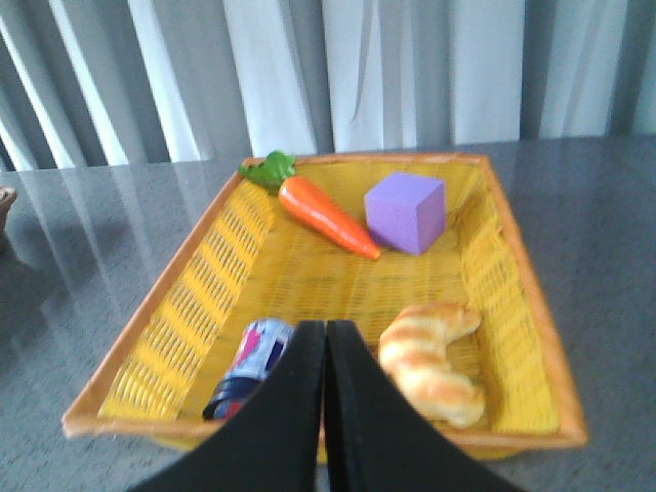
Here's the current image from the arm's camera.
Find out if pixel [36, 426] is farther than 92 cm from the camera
Nope
